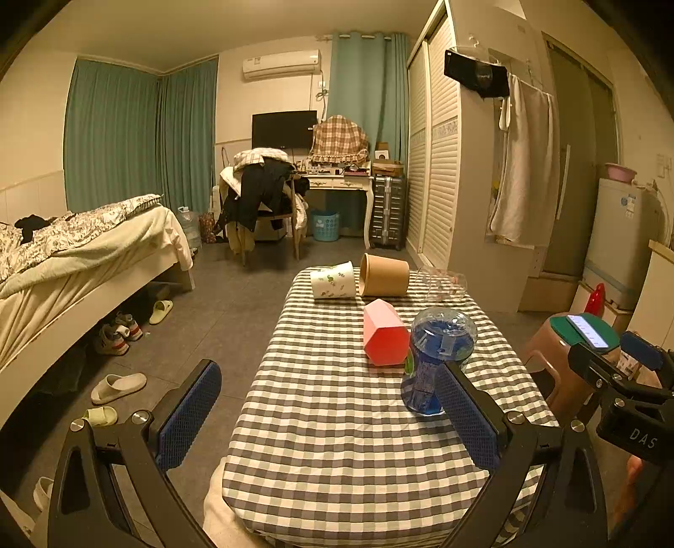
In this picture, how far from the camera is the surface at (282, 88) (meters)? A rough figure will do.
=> 2.24
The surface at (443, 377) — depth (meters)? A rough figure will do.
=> 0.10
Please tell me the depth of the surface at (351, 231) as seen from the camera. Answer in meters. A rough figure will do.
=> 2.79
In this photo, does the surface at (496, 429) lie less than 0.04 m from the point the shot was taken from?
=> no
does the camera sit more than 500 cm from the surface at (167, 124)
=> no
